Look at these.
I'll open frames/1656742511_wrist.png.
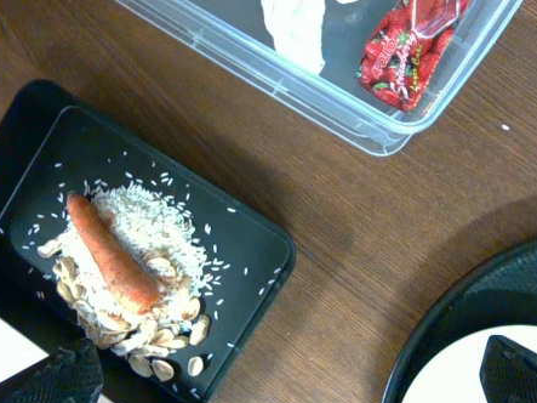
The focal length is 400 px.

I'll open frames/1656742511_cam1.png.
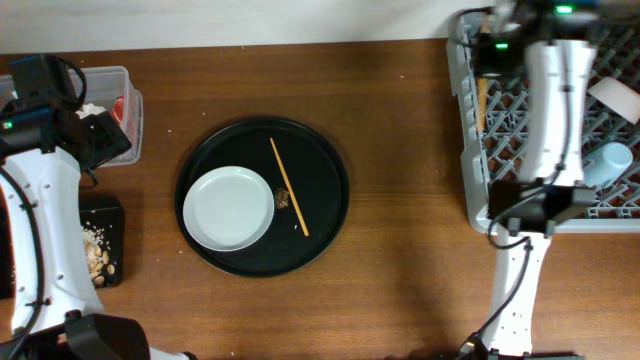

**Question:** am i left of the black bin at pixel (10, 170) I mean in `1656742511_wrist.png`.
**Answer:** no

